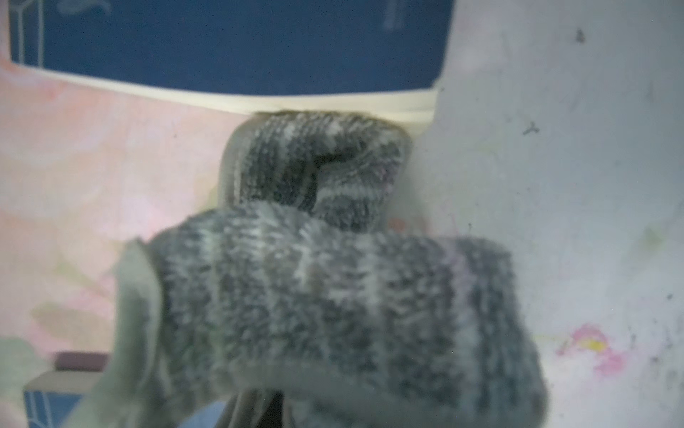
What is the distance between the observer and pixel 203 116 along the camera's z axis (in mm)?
89

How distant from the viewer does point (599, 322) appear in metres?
0.099

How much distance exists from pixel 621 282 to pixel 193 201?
0.174 m

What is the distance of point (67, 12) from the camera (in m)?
0.067

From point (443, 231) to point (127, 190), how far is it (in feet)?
0.412

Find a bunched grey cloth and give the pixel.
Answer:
(333, 282)

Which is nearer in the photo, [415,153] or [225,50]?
[225,50]

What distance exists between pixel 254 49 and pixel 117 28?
0.134 ft

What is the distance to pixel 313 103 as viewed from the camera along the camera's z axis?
6.4 cm

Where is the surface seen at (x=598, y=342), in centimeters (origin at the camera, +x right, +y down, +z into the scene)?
(10.8, 4.9, 10.0)

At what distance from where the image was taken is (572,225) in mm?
94

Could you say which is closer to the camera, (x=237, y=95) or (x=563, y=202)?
(x=237, y=95)

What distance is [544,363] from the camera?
10.2 centimetres

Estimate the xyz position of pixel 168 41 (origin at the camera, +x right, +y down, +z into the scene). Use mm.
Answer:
(-47, -45, 65)

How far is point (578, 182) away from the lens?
0.300 ft

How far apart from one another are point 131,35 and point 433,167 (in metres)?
0.101

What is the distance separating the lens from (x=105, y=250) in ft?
0.321
